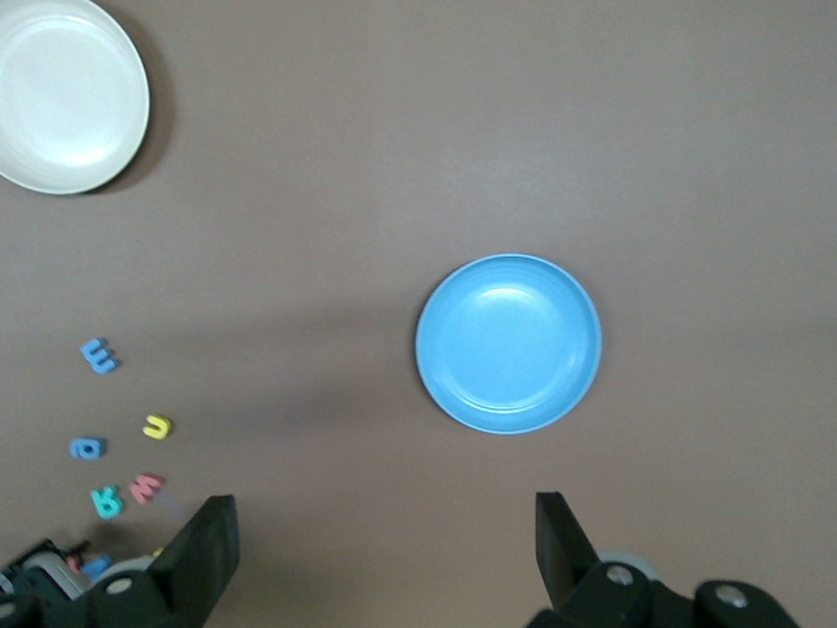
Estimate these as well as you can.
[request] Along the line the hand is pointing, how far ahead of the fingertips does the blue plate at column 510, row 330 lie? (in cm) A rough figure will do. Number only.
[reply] 40
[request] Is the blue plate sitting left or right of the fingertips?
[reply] right
